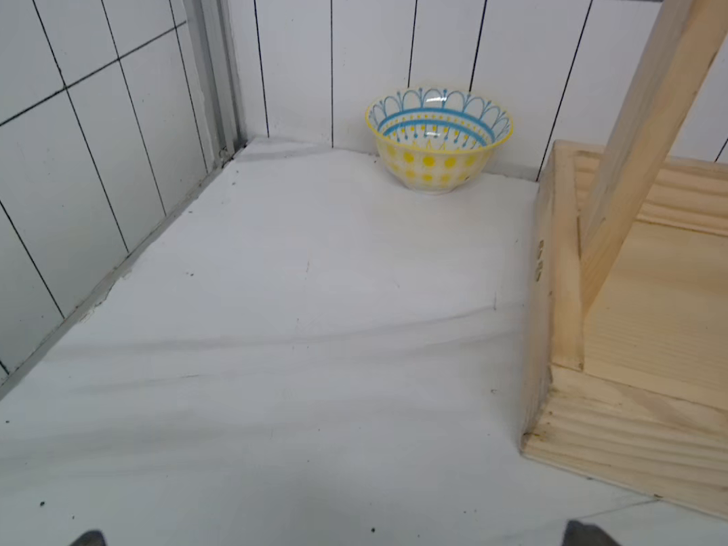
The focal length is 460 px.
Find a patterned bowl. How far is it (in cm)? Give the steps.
Pixel: (440, 131)
Edge pixels: (382, 157), (504, 108)
Apparent size = √((504 - 382)² + (157 - 108)²) = 131 px
True size ≈ 10.9 cm
Distance from the camera = focal length × true size / apparent size = 460 × 10.9 / 131 = 38.3 cm
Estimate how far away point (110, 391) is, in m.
0.258
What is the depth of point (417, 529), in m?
0.203
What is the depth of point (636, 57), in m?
0.331
